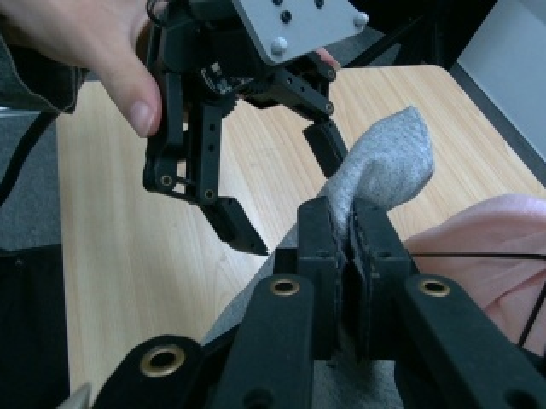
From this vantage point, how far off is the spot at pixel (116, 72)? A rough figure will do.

18 cm

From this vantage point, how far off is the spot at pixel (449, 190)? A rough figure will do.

46 cm

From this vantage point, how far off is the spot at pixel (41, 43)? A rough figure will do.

19 cm

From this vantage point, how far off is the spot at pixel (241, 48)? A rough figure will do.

17 cm

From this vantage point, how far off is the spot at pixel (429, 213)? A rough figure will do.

44 cm

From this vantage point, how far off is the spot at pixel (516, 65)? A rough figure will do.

140 cm

